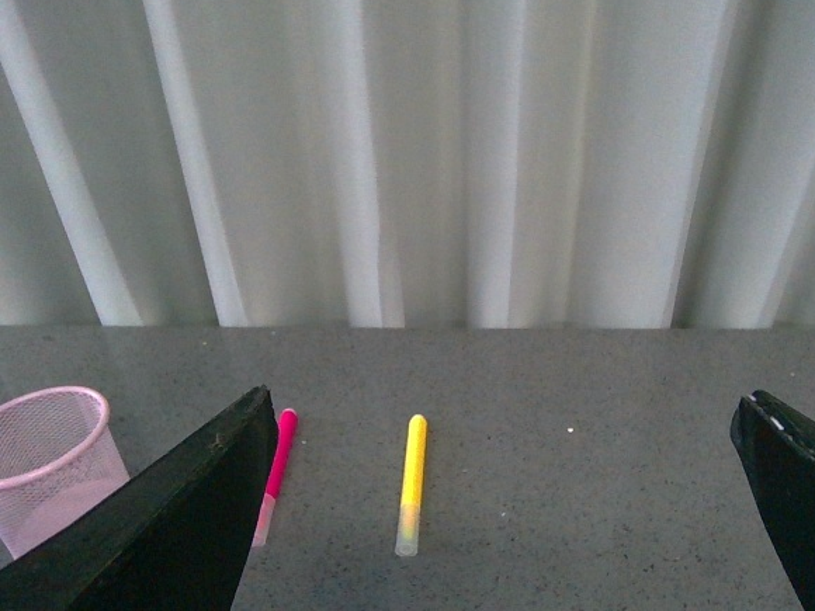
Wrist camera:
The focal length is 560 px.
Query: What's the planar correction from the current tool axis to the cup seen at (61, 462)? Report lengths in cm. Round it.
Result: It's 24 cm left and 19 cm down in the gripper's frame.
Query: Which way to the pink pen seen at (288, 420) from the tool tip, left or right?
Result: Left, no doubt.
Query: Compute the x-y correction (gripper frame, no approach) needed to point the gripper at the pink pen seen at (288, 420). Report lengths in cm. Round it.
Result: Move 15 cm left and 29 cm down.
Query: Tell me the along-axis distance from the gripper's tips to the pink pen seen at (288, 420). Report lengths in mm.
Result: Looks like 296 mm.
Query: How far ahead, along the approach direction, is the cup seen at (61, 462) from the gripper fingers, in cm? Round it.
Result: Looks like 16 cm.
